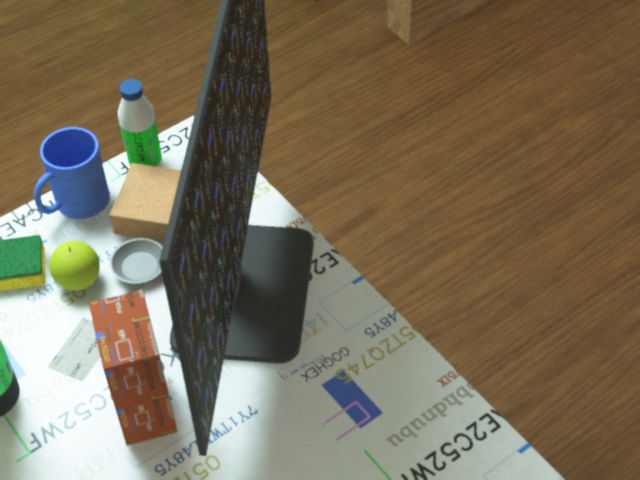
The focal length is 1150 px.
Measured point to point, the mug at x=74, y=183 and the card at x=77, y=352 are 0.24 metres apart.
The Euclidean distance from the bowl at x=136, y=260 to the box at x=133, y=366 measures 0.32 metres.
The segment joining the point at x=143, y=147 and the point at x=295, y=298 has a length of 0.32 metres.
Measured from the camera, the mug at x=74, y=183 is 1.57 metres away.
